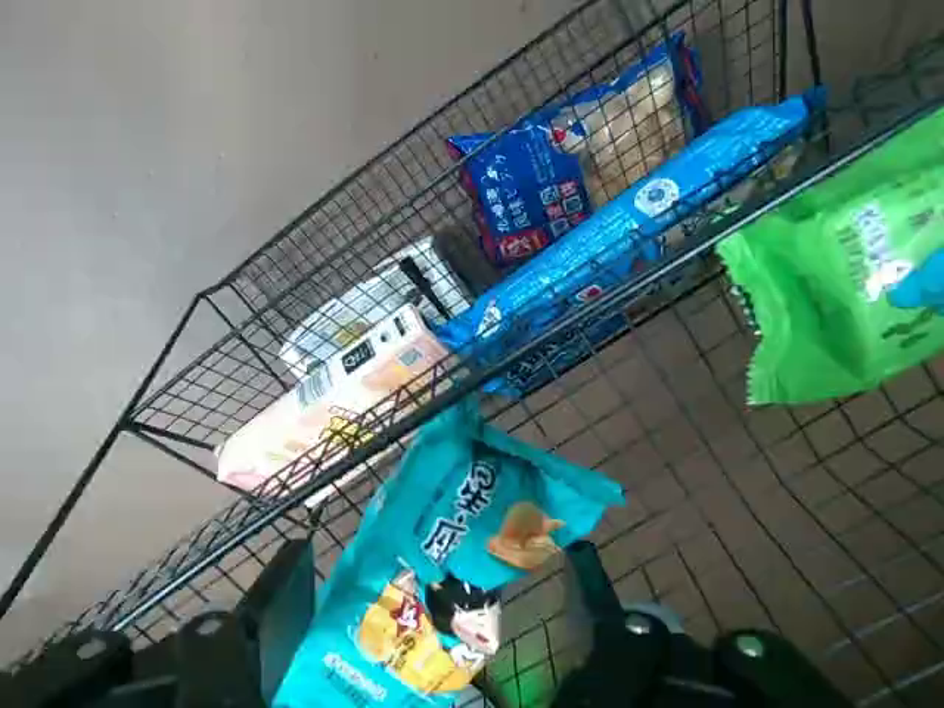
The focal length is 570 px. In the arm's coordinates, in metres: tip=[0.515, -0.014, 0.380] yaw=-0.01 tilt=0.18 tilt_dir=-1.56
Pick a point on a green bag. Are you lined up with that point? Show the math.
Green bag: pixel (842, 288)
Where the gripper would land: (442, 556)
Offset right in the image ~ 0.089 m
Offset up in the image ~ 0.076 m
Image right, in the arm's axes = (cos(yaw), sin(yaw)) = (cos(-0.01), sin(-0.01)) = (1.000, -0.010)
Image up, in the arm's axes = (-sin(yaw), cos(yaw)) = (0.010, 1.000)
Move = offset right * image right + offset up * image up = 0.089 * (1.000, -0.010) + 0.076 * (0.010, 1.000) = (0.090, 0.075) m
Target = tip + move = (0.515, -0.014) + (0.090, 0.075) = (0.605, 0.061) m
Length of the move = sqrt(0.090**2 + 0.075**2) = 0.117 m
Lined up (within 0.02 m)? 0.117 >= 0.02, so no
